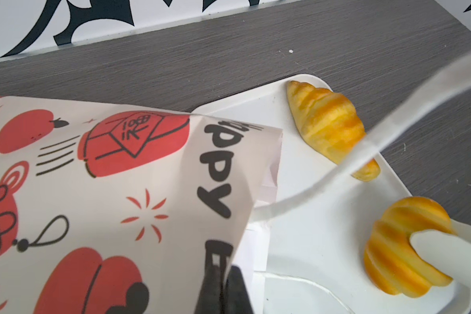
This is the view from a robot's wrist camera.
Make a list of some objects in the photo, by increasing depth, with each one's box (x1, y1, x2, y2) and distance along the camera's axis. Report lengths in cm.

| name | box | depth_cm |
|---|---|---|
| yellow croissant bread | [363, 196, 457, 298] | 25.6 |
| yellow croissant bread | [287, 81, 380, 181] | 31.4 |

